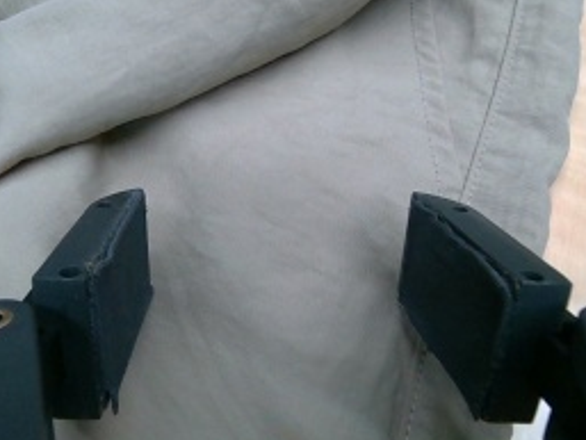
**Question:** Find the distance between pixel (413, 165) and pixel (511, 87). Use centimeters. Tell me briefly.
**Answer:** The vector from pixel (413, 165) to pixel (511, 87) has a length of 3.2 cm.

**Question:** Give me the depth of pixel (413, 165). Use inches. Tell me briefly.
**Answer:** Pixel (413, 165) sits 4.3 in from the camera.

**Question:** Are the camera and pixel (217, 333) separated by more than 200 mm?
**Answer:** No.

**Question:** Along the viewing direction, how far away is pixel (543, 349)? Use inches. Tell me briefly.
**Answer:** The camera is separated from pixel (543, 349) by 2.7 in.

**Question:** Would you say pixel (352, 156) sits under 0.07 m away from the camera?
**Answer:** No.

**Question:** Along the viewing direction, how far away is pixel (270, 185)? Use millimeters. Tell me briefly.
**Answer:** The range from the camera to pixel (270, 185) is 103 mm.

